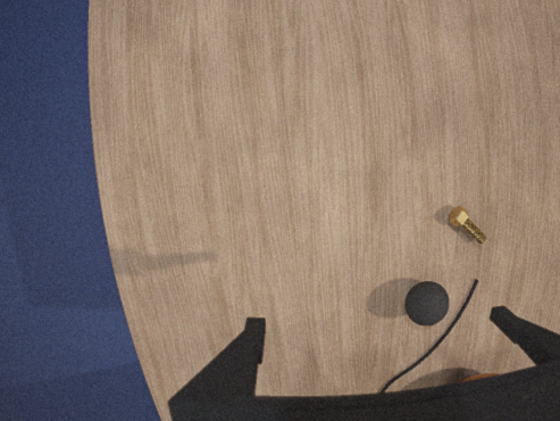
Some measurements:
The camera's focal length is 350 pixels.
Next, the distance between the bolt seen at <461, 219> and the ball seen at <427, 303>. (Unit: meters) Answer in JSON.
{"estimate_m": 0.076}
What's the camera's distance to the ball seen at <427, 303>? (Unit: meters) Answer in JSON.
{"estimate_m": 0.257}
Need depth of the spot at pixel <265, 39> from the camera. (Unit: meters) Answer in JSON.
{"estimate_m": 0.251}
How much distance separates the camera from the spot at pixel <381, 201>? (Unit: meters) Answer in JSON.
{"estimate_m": 0.277}
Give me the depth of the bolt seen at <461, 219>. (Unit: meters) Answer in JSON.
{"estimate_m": 0.264}
